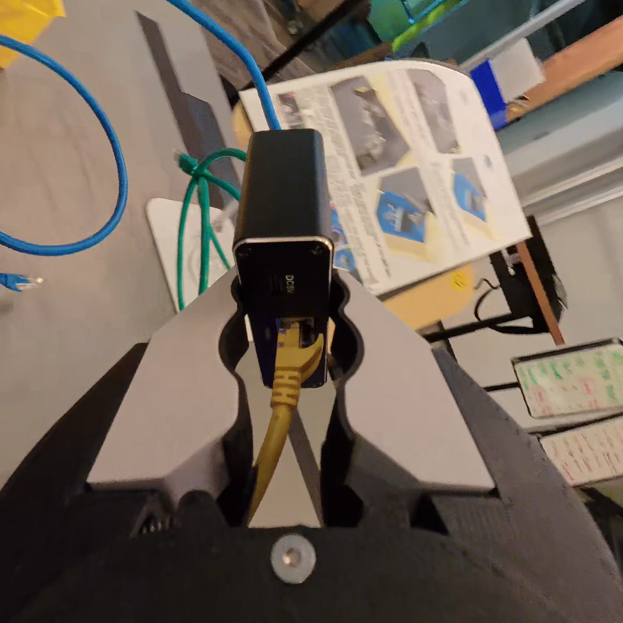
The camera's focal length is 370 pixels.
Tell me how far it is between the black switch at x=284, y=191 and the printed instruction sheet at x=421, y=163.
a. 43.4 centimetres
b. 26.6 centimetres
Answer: a
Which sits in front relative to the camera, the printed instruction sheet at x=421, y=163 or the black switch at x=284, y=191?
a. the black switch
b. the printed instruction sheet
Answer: a
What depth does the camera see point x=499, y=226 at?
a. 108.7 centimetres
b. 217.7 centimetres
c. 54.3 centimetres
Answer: c
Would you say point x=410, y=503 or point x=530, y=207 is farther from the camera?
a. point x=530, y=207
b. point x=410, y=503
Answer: a
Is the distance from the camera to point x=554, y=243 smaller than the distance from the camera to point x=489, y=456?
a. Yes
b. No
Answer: b
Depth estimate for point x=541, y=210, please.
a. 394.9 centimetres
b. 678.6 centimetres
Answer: a
